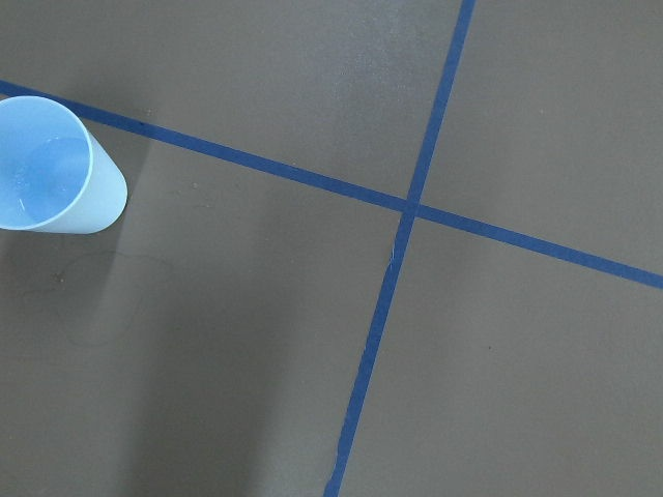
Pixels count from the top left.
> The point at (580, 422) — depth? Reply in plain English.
The camera is 35.6 cm from the point at (580, 422).
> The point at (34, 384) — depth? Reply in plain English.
The camera is 33.4 cm from the point at (34, 384).
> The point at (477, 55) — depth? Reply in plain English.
The camera is 38.2 cm from the point at (477, 55).
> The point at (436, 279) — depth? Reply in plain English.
The camera is 36.0 cm from the point at (436, 279).
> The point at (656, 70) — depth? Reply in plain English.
The camera is 39.0 cm from the point at (656, 70).
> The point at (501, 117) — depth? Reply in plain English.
The camera is 37.7 cm from the point at (501, 117).
